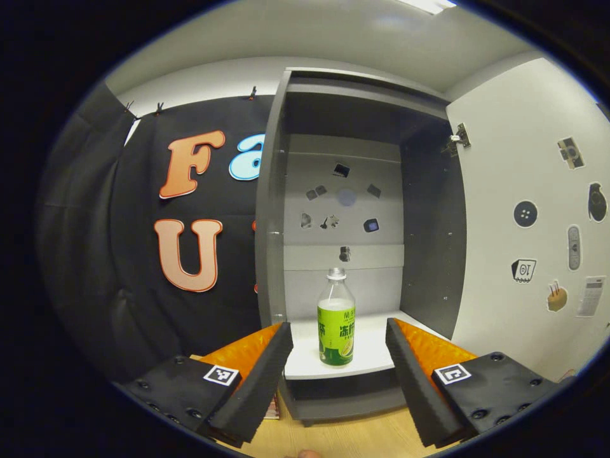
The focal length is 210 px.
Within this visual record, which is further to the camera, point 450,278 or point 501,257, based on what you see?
point 450,278

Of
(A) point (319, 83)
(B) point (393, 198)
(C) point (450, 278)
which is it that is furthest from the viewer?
(B) point (393, 198)

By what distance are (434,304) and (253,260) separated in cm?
58.2

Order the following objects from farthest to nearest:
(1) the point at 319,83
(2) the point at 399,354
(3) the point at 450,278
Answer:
(3) the point at 450,278, (1) the point at 319,83, (2) the point at 399,354

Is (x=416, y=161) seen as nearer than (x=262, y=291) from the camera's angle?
No

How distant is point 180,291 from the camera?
0.68m

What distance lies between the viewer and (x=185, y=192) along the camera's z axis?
72.0 cm

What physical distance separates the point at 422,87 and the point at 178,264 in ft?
3.30

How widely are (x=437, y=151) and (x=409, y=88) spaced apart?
0.19 metres

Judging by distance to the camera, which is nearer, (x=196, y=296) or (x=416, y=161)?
(x=416, y=161)

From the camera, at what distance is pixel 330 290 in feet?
0.98

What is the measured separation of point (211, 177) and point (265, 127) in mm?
336

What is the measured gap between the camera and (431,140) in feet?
1.33

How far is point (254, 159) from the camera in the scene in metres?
0.76

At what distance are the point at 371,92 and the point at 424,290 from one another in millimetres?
548

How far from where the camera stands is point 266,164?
261 mm

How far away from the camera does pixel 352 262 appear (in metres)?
0.55

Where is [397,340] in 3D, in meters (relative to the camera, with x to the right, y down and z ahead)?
(0.057, 0.084, 0.104)

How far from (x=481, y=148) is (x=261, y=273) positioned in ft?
1.43

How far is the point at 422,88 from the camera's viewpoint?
0.988 feet

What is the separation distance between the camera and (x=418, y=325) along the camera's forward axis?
41.7cm

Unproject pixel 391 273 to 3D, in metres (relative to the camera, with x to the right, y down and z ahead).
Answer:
(0.254, 0.153, 0.550)

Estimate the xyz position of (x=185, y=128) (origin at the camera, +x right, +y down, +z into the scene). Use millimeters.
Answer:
(-614, -549, 762)
